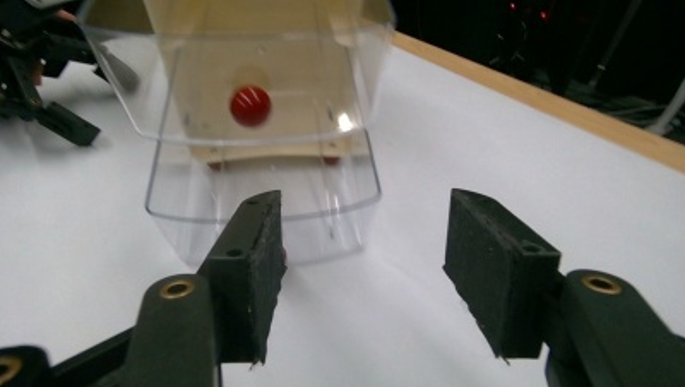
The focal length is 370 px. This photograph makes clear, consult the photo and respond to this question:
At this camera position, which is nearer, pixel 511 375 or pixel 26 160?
pixel 511 375

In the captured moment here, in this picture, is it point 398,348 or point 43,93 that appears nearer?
point 398,348

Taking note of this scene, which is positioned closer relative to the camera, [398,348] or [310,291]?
[398,348]

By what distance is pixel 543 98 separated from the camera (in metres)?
0.456

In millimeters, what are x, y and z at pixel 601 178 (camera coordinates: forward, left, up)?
(318, -220, 12)

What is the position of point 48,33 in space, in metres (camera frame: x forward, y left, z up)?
(0.327, 0.265, 0.145)

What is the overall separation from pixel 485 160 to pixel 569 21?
5.990ft

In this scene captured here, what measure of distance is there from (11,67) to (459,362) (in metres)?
0.384

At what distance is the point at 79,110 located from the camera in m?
0.364

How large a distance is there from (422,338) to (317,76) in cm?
14.8

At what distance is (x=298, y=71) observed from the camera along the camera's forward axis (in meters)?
0.148

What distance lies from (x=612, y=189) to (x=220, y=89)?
0.316 meters

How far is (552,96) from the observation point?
0.464 m

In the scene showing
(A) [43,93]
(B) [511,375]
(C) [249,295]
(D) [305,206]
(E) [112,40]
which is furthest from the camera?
(A) [43,93]

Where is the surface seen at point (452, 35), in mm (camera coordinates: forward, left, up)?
(1778, -527, 758)

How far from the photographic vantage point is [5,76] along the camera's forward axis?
0.940ft

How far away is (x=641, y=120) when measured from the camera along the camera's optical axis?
171.6cm

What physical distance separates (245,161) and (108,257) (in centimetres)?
12.4

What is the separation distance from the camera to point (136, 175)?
0.295 m

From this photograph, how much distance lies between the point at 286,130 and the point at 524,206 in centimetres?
20.9

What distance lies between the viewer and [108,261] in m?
0.232

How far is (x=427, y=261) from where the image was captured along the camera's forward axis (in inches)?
9.60

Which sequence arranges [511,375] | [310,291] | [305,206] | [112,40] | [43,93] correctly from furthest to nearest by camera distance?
[43,93] > [305,206] > [310,291] > [511,375] > [112,40]
